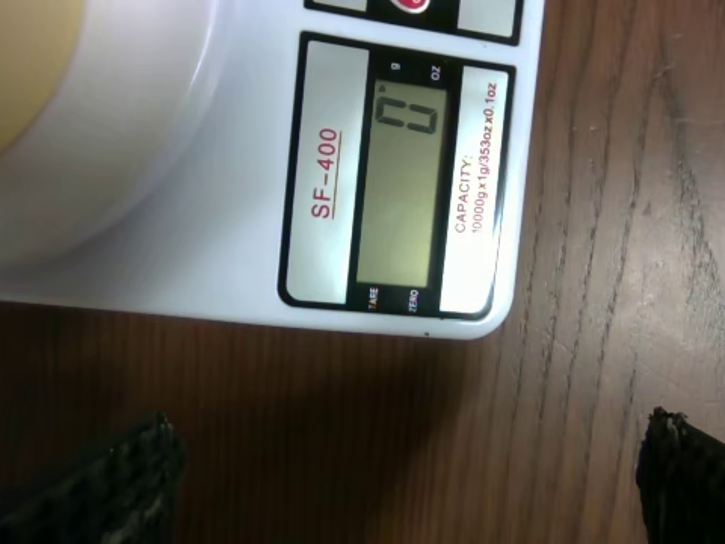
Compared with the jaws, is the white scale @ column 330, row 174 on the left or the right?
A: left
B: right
A: left
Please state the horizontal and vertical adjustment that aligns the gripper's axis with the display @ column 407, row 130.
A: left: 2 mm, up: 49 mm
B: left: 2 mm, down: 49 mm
A: left: 2 mm, up: 49 mm
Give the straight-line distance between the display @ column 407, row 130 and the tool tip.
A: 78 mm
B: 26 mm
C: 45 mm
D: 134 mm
A: 78 mm
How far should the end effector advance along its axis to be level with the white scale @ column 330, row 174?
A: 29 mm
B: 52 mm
B: 52 mm
